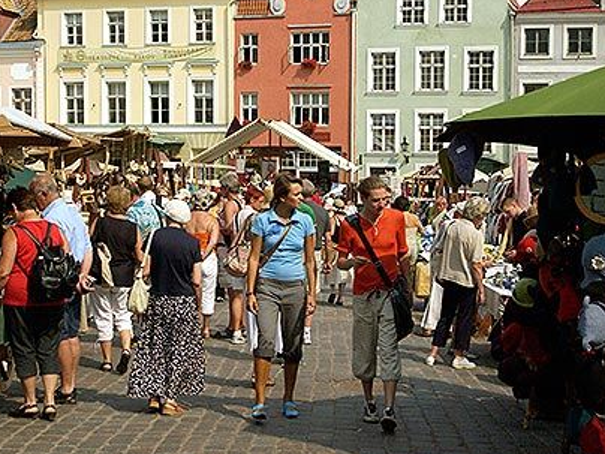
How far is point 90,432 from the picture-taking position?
321 inches

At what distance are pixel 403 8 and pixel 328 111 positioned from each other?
5.29 metres

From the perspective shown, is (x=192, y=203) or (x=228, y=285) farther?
(x=192, y=203)

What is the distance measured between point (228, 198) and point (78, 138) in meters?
2.43

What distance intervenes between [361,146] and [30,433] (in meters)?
39.5

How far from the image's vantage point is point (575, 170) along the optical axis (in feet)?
26.3

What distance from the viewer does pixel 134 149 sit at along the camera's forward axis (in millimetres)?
23109

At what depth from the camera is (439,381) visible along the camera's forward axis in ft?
35.5

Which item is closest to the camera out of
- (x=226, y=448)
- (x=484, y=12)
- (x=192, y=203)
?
(x=226, y=448)

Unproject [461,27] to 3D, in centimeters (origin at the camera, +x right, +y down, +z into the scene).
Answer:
(653, -816, 4587)

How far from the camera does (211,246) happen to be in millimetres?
12453

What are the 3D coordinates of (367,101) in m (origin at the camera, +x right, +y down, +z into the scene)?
(2.72, -5.27, 46.71)

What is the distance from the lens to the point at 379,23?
153 feet

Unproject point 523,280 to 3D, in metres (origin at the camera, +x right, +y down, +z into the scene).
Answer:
(1.52, 0.37, 7.74)

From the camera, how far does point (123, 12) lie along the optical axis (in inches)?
1919

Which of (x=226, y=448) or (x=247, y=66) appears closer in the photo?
(x=226, y=448)

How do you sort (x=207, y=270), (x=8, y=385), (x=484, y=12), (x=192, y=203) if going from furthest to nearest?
(x=484, y=12) > (x=192, y=203) > (x=207, y=270) > (x=8, y=385)

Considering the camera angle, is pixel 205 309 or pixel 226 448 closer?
pixel 226 448

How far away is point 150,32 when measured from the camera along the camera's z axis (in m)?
48.5

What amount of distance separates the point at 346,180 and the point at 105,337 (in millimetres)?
34914

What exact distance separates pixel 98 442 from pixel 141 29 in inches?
1666

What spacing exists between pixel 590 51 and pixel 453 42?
5444 millimetres

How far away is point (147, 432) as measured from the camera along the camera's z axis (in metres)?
8.21
